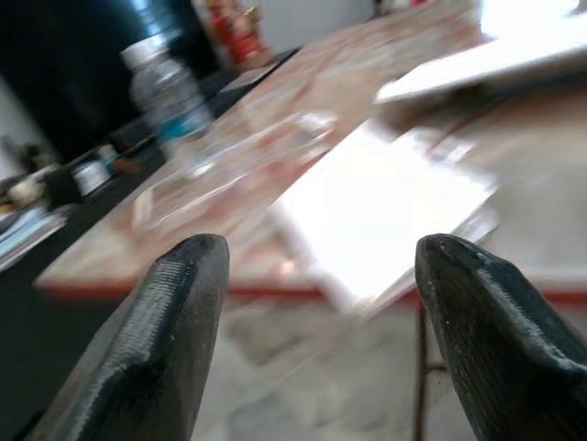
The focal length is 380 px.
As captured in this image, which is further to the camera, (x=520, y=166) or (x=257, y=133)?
(x=257, y=133)

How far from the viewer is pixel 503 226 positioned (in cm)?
18.1

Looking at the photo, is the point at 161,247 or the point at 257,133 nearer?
the point at 161,247

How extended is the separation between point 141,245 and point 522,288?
31.8 centimetres

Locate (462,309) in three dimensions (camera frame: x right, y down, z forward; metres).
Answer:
(0.034, 0.018, 0.076)

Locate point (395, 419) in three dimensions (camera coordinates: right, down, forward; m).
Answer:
(0.220, 0.432, 0.812)

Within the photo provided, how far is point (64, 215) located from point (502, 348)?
1023mm

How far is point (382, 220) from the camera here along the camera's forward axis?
0.21 m

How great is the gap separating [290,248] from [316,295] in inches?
1.71

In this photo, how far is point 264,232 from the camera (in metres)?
0.27

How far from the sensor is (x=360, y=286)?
187 millimetres

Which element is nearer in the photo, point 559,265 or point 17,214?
point 559,265

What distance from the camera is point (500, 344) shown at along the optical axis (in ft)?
0.21

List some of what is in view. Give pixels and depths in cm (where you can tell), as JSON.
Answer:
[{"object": "clear plastic tray", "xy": [238, 164]}, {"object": "white packet", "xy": [385, 216], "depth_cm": 20.7}]

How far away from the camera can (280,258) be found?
0.773ft

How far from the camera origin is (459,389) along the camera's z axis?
80mm

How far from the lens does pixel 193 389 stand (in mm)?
71

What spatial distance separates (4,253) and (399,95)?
2.900 feet
